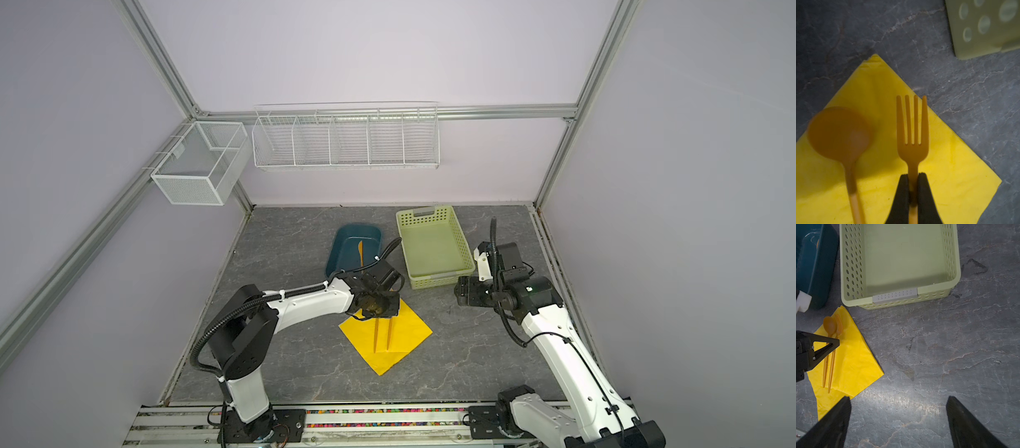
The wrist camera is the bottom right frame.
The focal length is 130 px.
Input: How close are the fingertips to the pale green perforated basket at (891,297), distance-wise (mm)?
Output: Around 156 mm to the pale green perforated basket at (891,297).
